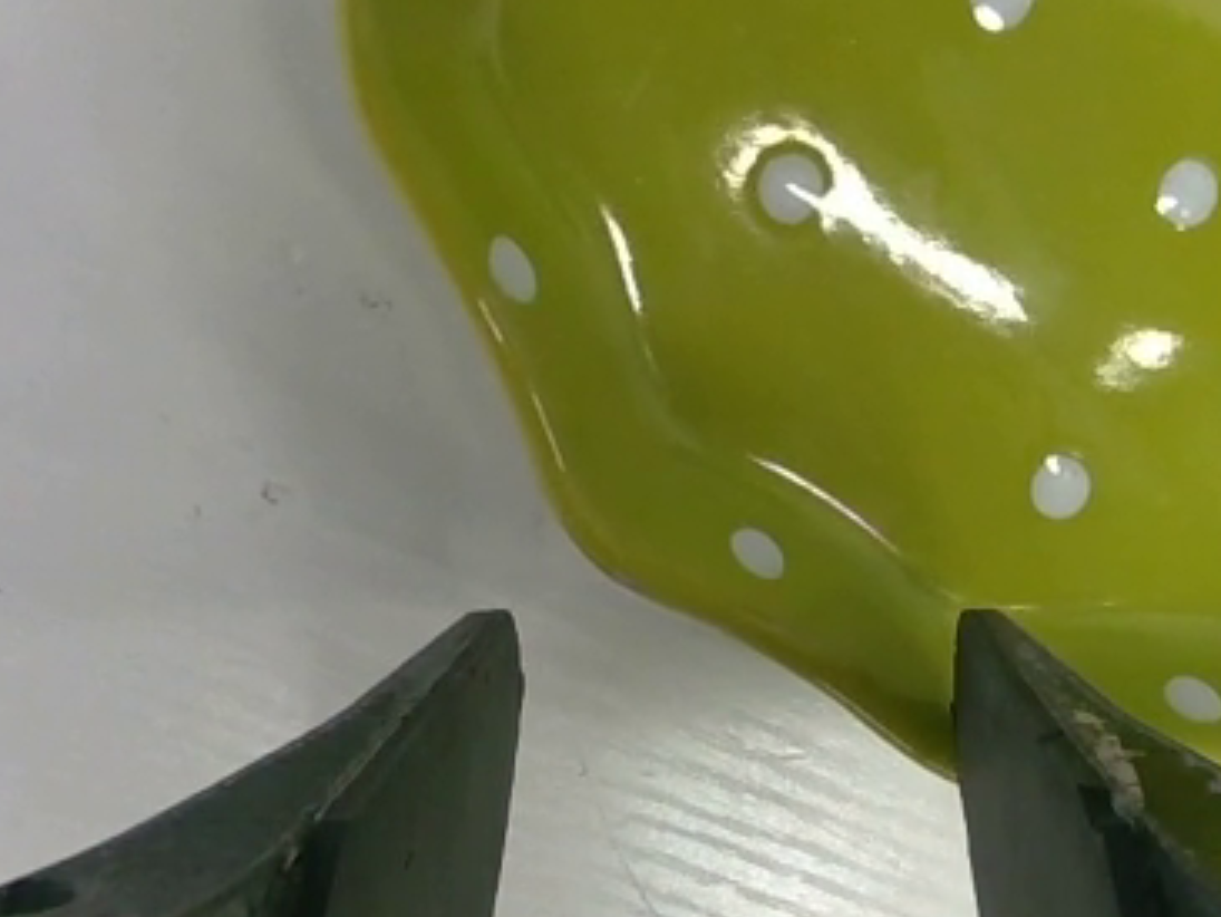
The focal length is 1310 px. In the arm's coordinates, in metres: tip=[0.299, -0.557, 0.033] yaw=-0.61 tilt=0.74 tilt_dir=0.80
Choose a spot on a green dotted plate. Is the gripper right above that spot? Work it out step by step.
Green dotted plate: at (1142, 162)
Going straight down, the gripper lands at: (728, 637)
Offset right in the picture ≈ 0.051 m
Offset up in the picture ≈ 0.054 m
Picture right, in the arm's axes = (cos(yaw), sin(yaw)) = (cos(-0.61), sin(-0.61)) = (0.820, -0.573)
Picture up, in the arm's axes = (-sin(yaw), cos(yaw)) = (0.573, 0.820)
Move = offset right × picture right + offset up × picture up = 0.051 × (0.820, -0.573) + 0.054 × (0.573, 0.820) = (0.073, 0.015) m
New position = tip + move = (0.299, -0.557) + (0.073, 0.015) = (0.372, -0.542) m
Length of the move = √(0.073² + 0.015²) = 0.075 m
Lined up (within 0.02 m)? 0.075 ≥ 0.02, so no
